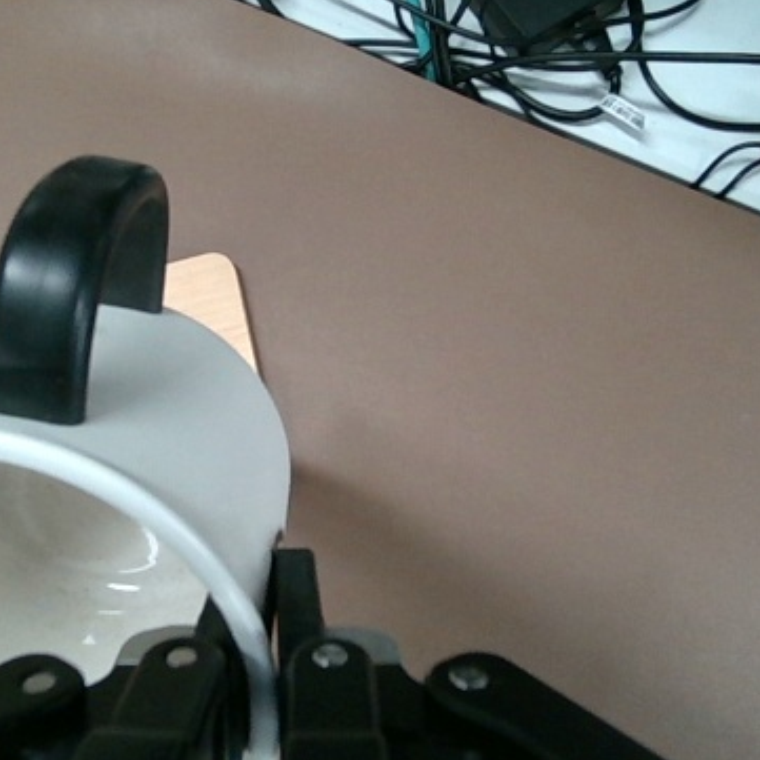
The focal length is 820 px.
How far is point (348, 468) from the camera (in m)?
0.46
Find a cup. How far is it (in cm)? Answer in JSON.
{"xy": [53, 497], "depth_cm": 20.5}
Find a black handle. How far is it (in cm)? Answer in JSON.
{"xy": [87, 243], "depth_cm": 12.3}
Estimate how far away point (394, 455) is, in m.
0.46
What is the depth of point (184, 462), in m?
0.13
